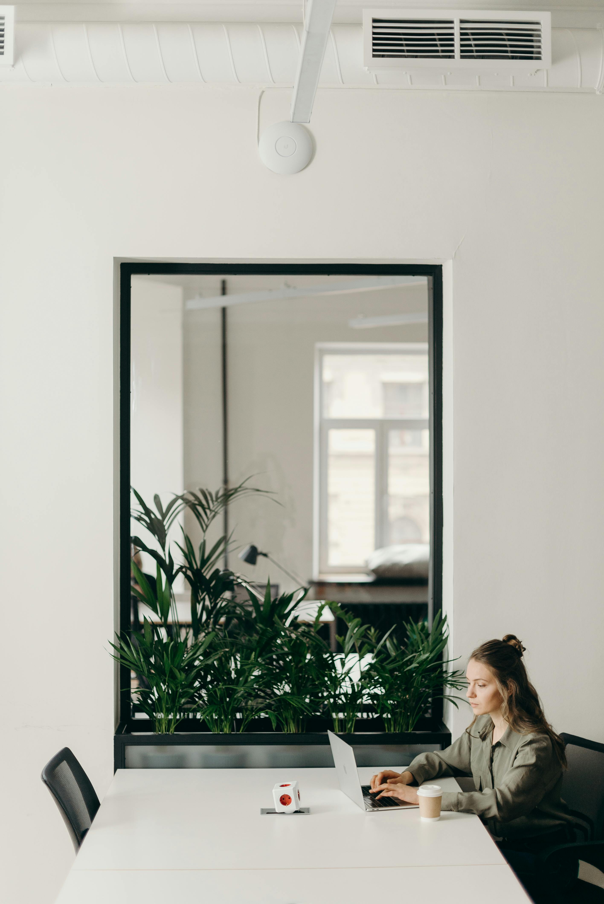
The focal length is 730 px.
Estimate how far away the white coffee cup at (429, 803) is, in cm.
225.6
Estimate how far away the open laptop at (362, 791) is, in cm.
236.1
